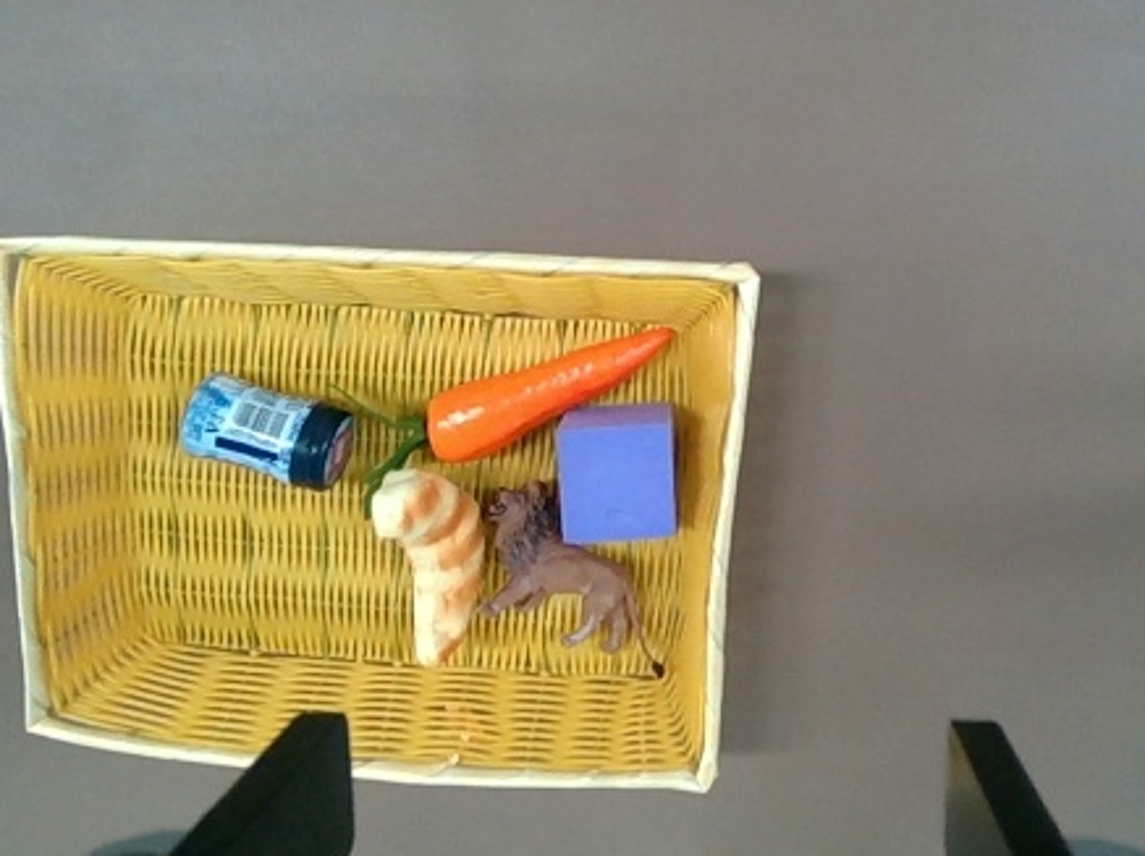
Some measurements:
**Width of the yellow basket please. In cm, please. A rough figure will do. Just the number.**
38

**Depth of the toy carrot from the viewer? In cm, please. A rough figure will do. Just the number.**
55

